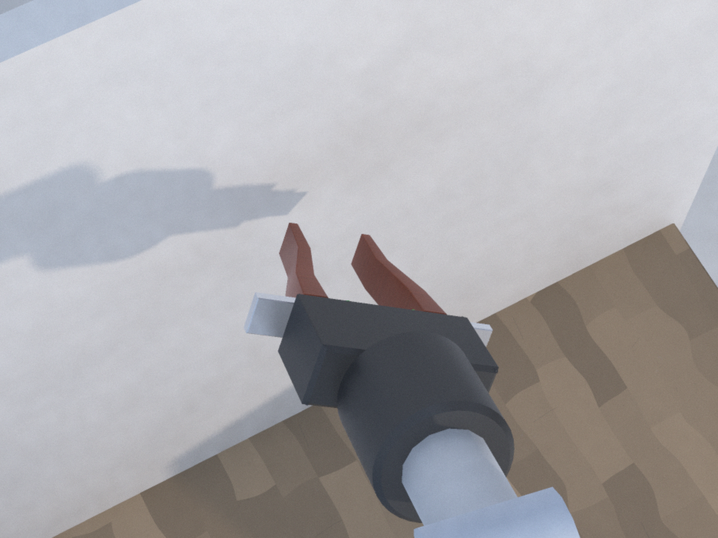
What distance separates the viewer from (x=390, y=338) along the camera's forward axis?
81.3 cm

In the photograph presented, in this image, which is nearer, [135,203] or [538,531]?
[538,531]

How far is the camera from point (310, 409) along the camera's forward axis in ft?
4.23

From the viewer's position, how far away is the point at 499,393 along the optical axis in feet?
4.26

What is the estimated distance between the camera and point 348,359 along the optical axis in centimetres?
81.8

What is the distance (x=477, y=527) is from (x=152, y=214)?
0.894 feet

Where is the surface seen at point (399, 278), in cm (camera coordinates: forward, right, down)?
(91.3, 2.0, 0.5)

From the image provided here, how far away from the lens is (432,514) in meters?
0.74

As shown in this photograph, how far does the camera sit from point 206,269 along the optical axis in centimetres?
99.2

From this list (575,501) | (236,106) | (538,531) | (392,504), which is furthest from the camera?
(575,501)

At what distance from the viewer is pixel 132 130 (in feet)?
2.69

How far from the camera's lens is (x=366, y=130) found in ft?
3.10

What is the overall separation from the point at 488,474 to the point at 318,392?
106 mm

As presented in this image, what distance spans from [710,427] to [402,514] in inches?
21.69

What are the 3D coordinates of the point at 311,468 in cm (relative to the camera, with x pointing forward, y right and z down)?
(127.1, -3.3, 13.8)

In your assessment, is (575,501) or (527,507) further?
(575,501)

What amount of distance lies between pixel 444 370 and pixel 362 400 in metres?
0.04

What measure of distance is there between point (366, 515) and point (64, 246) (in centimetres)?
44.1

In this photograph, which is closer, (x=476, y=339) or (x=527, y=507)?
(x=527, y=507)

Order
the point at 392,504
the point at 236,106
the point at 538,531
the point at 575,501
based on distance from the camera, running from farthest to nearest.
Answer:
the point at 575,501 > the point at 236,106 > the point at 392,504 > the point at 538,531

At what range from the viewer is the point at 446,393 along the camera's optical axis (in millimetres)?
775

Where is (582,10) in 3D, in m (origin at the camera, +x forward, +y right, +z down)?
(0.954, 0.116, -0.134)

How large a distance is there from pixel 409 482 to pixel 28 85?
0.23m
